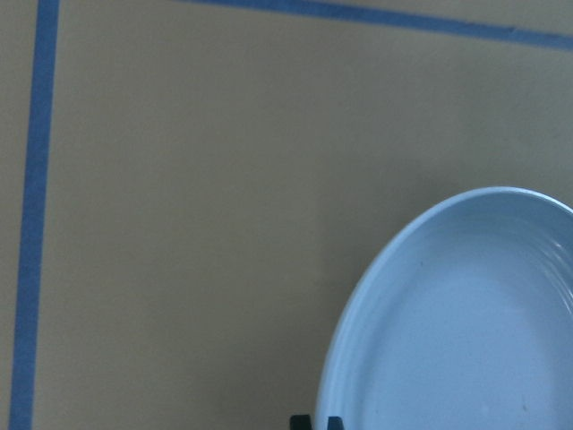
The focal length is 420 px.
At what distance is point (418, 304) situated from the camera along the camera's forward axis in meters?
0.20

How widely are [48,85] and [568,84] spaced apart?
307mm

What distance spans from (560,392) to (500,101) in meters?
0.17

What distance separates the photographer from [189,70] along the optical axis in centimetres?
22.0

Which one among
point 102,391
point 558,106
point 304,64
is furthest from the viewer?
point 558,106

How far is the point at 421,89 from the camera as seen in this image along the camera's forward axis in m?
0.25

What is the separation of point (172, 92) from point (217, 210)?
2.58 inches

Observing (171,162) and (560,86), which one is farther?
(560,86)

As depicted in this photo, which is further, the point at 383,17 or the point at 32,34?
the point at 383,17

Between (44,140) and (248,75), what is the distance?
0.11 meters

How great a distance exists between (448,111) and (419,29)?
0.171 feet

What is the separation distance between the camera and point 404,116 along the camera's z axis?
24.3cm

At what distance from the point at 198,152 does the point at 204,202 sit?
0.087 feet

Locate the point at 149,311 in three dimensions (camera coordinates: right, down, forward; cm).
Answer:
(-6.9, 4.7, 20.8)

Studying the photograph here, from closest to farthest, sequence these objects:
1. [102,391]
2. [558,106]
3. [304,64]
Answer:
[102,391]
[304,64]
[558,106]

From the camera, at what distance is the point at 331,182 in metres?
0.23

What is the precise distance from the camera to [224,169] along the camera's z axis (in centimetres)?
22.0

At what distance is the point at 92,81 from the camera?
210 millimetres

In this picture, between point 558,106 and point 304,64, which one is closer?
point 304,64

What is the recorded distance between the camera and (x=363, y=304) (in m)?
0.19

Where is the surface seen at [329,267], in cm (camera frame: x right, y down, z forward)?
(2.3, 2.7, 22.8)

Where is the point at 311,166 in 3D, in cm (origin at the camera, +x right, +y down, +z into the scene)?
(1.3, -2.8, 23.0)

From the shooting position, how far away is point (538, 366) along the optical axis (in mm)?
219
